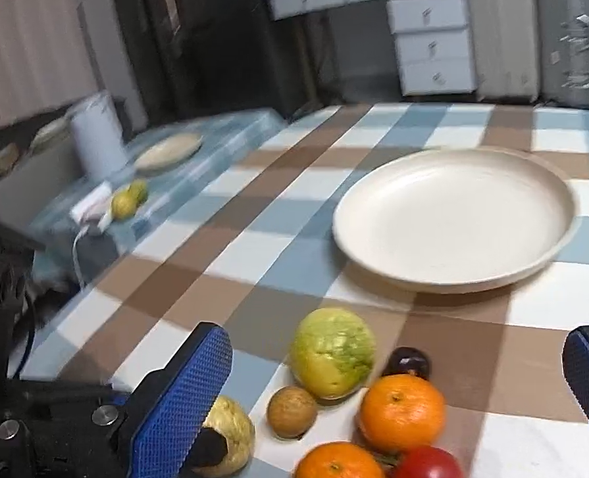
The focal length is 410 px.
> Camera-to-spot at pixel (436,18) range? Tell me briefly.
The depth is 59 inches.
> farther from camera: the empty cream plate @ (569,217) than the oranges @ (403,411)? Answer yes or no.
yes
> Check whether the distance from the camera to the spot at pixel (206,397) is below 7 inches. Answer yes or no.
yes
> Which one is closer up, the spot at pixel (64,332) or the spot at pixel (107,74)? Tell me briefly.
The spot at pixel (64,332) sits closer.
